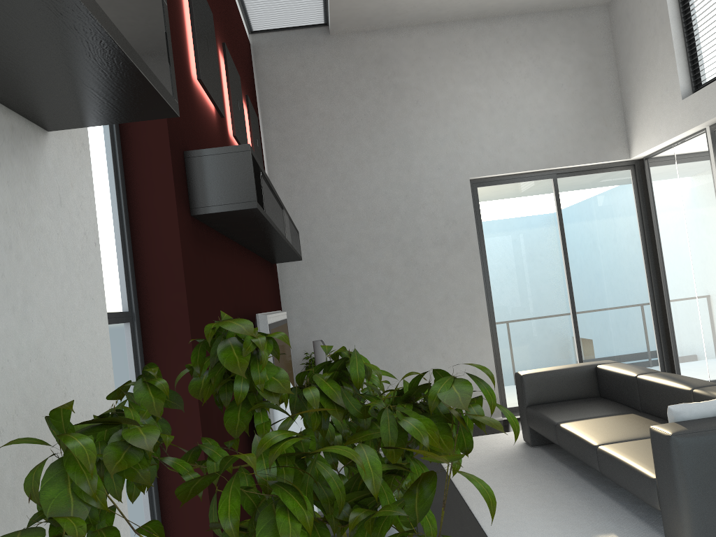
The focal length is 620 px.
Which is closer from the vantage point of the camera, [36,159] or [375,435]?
[375,435]

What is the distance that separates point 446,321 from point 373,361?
92 centimetres

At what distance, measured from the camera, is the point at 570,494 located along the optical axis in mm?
4220

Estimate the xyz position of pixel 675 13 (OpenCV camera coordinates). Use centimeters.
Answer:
(304, -244, 594)

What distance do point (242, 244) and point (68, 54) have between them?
322 cm

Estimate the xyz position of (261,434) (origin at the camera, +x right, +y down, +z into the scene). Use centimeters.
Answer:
(-15, 25, 95)

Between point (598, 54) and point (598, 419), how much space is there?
4414 millimetres

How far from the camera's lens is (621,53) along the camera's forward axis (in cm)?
693

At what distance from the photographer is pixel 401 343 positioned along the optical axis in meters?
6.82

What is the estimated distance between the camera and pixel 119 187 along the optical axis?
8.31 ft

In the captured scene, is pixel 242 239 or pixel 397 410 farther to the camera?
pixel 242 239

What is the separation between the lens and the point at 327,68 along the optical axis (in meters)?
6.96

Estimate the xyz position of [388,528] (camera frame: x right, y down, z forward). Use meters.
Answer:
(0.03, 0.24, 0.58)

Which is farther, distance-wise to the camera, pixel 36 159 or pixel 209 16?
pixel 209 16

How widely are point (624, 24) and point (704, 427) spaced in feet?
17.1

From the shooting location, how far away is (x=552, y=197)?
23.2 feet

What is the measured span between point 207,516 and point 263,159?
481 centimetres

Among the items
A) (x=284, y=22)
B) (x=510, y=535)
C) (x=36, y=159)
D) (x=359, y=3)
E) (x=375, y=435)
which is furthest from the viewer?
(x=284, y=22)

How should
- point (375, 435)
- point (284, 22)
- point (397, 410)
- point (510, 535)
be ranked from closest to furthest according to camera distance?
point (397, 410) → point (375, 435) → point (510, 535) → point (284, 22)

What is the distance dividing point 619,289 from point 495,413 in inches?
79.1

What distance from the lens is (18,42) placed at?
99 centimetres

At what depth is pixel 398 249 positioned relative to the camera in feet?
22.6

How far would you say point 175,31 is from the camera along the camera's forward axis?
9.87ft
